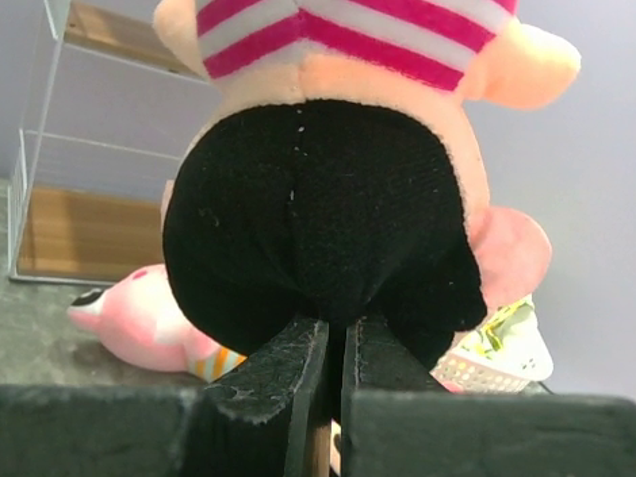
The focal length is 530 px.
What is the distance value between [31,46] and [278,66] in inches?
25.62

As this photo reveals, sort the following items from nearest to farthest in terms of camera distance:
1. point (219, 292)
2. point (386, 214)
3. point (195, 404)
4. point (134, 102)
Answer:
point (195, 404)
point (386, 214)
point (219, 292)
point (134, 102)

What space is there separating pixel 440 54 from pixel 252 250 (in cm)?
6.5

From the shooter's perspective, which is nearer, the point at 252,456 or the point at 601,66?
the point at 252,456

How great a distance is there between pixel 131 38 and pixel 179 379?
0.329 meters

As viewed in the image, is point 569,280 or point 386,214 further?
point 569,280

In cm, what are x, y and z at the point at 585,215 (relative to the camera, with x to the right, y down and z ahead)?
(38.8, -3.3, 74.0)

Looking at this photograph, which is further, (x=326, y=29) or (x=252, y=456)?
(x=326, y=29)

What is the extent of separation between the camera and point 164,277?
0.479 metres

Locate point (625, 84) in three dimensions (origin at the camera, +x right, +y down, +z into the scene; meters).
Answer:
(0.433, -0.217, 0.707)

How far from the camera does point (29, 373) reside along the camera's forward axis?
45.1 centimetres

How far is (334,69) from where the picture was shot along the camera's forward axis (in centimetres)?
12.5

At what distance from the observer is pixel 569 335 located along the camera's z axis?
74.0cm

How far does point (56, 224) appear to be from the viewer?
2.070 ft

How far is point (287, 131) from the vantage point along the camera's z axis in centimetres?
12.3

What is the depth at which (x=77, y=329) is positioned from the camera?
51.7cm

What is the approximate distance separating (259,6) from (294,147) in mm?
36

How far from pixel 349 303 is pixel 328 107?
4.5 centimetres

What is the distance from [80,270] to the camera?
57.4 centimetres

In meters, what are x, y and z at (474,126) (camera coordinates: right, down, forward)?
(0.285, -0.205, 0.944)

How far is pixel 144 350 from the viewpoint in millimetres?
456

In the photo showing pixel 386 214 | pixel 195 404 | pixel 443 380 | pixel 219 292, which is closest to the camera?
pixel 195 404

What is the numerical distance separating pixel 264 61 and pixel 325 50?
16 millimetres
